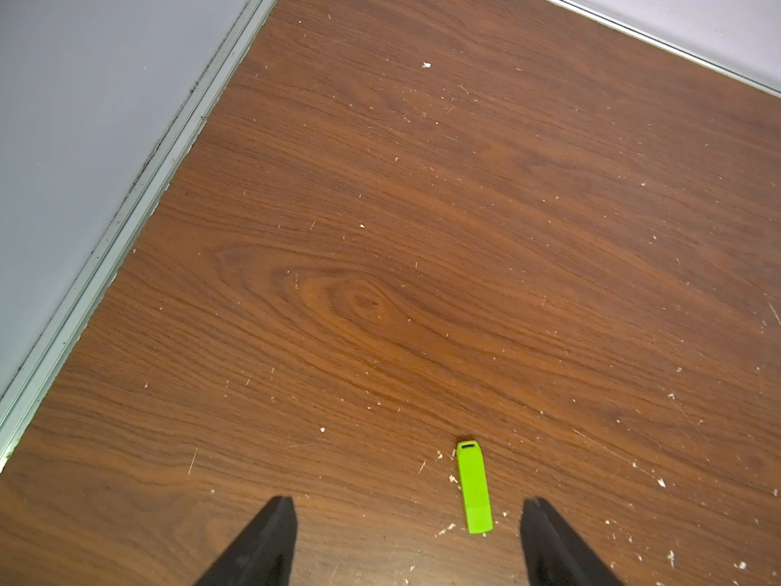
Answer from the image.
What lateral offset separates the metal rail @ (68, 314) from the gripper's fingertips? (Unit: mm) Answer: left: 268 mm
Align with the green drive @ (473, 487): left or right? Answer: right
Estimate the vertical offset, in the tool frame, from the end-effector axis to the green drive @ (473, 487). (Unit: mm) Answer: down: 125 mm
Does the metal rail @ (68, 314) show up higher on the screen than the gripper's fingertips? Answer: yes
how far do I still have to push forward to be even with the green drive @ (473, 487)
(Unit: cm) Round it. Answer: 9 cm
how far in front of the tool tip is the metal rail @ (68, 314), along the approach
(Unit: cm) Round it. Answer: 17 cm
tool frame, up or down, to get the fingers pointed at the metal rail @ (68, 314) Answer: down
